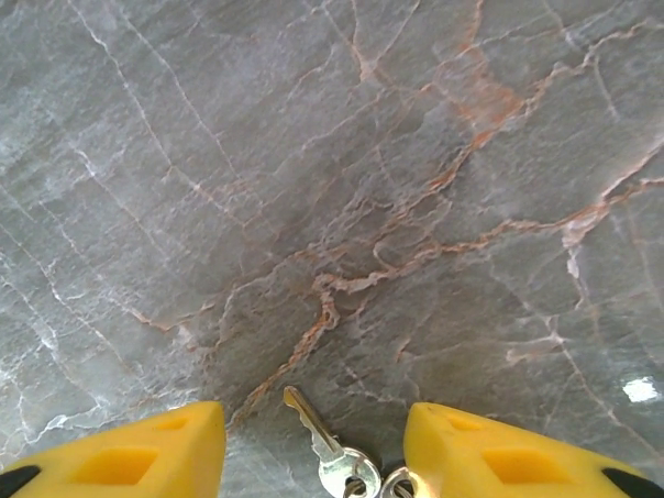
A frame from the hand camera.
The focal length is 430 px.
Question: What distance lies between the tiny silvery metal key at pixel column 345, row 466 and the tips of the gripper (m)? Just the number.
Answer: 0.012

